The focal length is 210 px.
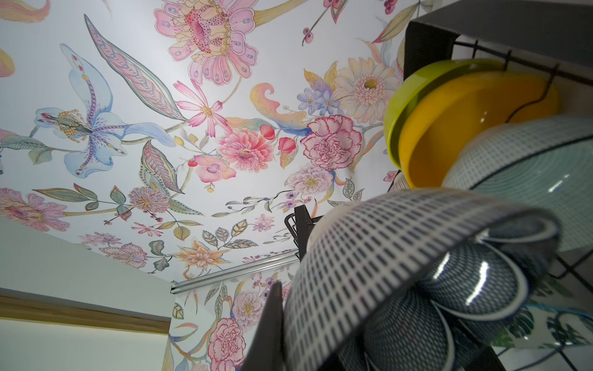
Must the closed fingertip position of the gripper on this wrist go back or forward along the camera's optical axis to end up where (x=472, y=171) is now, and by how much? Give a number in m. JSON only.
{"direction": "forward", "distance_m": 0.030}

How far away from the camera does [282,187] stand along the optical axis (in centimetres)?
54.9

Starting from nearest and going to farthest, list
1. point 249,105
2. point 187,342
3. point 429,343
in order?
point 429,343 < point 249,105 < point 187,342

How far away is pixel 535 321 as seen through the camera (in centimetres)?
20.7

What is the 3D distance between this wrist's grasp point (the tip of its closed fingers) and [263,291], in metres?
0.79

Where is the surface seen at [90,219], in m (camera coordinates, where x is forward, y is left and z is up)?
(0.538, 0.515, -0.104)

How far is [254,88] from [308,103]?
0.329 feet

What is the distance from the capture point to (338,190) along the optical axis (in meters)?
0.58

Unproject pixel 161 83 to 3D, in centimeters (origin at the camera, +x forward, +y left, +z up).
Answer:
(33.0, 20.1, 13.9)

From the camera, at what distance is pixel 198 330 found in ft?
2.56

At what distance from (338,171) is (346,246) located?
475 mm

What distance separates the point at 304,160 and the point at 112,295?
1965 millimetres

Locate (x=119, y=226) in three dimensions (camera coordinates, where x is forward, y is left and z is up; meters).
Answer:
(0.574, 0.467, -0.129)

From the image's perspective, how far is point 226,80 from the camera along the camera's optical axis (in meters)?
0.34

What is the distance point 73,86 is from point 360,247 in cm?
45.7

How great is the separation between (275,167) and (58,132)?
0.40 metres

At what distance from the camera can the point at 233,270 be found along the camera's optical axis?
2.797 feet

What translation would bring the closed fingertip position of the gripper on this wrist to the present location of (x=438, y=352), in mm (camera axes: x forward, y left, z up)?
(6, -74, -30)

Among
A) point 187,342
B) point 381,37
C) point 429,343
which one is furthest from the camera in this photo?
point 187,342

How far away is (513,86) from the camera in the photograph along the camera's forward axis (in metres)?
0.15

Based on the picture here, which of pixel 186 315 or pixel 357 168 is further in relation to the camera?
pixel 186 315

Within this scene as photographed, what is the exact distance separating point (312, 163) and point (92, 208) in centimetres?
55.1

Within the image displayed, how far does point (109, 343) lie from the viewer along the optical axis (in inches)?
58.42

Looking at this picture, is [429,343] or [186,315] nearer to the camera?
[429,343]

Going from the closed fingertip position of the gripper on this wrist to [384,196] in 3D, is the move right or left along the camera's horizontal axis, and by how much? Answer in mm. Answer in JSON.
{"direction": "right", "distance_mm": 39}

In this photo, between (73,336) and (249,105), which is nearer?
(249,105)

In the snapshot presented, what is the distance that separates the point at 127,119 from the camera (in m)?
0.36
